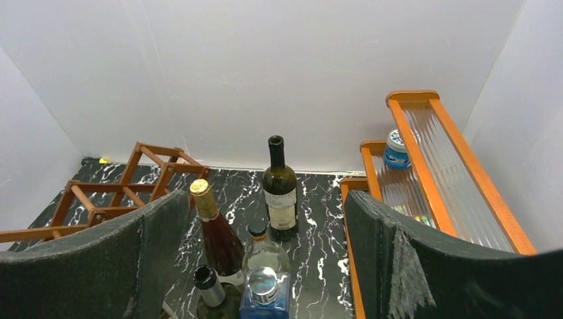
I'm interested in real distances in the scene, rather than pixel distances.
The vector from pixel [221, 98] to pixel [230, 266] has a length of 45 cm.
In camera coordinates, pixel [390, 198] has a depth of 70 cm.
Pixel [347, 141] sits 82 cm from the camera.
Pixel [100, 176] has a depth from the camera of 93 cm.
